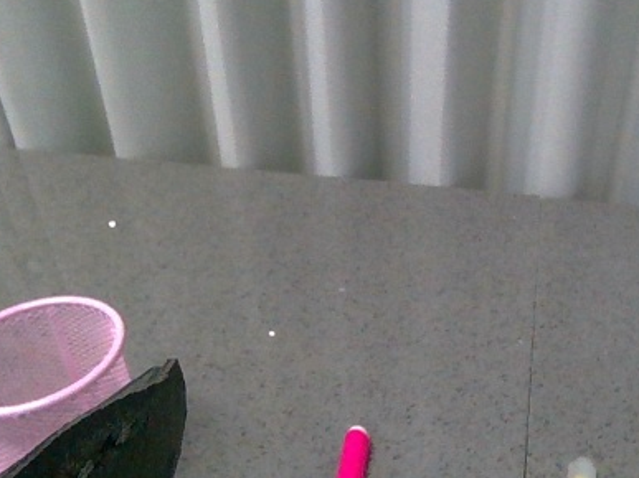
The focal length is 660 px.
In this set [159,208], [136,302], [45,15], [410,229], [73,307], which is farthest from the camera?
[45,15]

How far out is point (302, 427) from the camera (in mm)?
414

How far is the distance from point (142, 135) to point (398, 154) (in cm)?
29.8

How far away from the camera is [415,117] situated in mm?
686

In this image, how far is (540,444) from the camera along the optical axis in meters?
0.383

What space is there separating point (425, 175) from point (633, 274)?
0.829 ft

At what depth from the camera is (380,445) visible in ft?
1.297

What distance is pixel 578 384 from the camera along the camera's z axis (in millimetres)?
424

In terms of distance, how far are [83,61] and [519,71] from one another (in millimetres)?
493

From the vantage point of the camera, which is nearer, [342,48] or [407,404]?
[407,404]

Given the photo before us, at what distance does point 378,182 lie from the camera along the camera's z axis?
71.7 centimetres

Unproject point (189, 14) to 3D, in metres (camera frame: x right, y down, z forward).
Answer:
(-0.137, -0.241, 0.726)

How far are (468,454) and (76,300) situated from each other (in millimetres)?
240

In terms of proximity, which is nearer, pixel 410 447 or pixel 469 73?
pixel 410 447

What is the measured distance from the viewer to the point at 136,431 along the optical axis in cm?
8.6

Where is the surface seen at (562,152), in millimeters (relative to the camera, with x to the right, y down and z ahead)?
(249, -89, 652)

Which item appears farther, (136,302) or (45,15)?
(45,15)

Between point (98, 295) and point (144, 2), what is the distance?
33.4cm

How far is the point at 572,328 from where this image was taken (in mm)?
474

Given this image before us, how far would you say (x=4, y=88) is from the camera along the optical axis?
79.1cm

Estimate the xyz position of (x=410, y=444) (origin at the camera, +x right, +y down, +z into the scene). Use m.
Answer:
(0.055, 0.125, 0.394)

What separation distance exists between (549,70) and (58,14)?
1.745 ft

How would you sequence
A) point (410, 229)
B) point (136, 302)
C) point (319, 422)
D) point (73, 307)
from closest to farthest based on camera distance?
point (73, 307) → point (319, 422) → point (136, 302) → point (410, 229)
